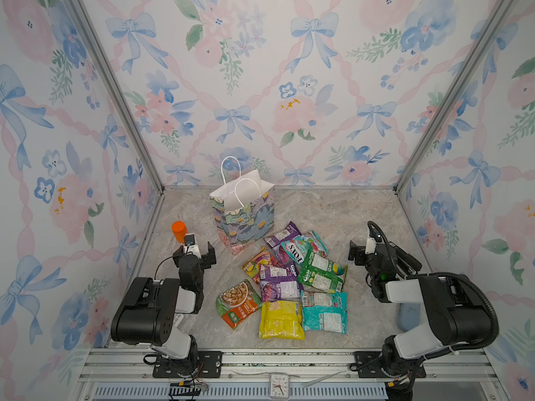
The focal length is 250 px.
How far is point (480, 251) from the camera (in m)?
0.797
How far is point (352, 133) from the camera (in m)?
1.052
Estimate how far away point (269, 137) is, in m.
1.062
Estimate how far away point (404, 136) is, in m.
1.055
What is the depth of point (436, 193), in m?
1.005
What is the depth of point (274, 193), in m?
1.219
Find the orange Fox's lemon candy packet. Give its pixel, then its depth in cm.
(252, 266), 92.9 cm
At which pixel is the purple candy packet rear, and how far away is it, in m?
(291, 231), 1.031 m
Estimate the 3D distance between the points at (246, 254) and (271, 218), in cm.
17.4
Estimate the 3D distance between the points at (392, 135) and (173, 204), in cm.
101.3
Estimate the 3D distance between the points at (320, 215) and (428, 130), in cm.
54.6
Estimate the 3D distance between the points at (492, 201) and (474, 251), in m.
0.177
